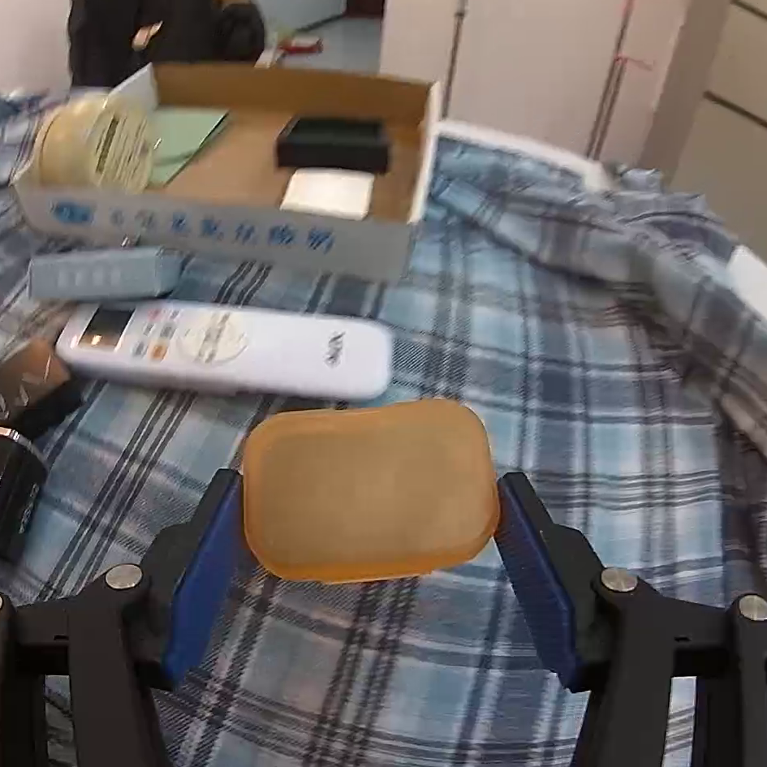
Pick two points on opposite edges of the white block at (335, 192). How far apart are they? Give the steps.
Physical size: about 4.7 cm
Edges: (286, 187), (371, 197)
Size in the image = sqrt((371 - 286)^2 + (197 - 187)^2) = 86 px
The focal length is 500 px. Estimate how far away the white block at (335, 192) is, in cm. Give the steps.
Distance = focal length * physical size / size in the image = 500 * 4.7 / 86 = 27.3 cm
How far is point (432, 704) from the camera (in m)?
0.125
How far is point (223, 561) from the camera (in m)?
0.095
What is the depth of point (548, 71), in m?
1.330
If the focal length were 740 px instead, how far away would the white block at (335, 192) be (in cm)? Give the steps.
Distance = focal length * physical size / size in the image = 740 * 4.7 / 86 = 40.4 cm
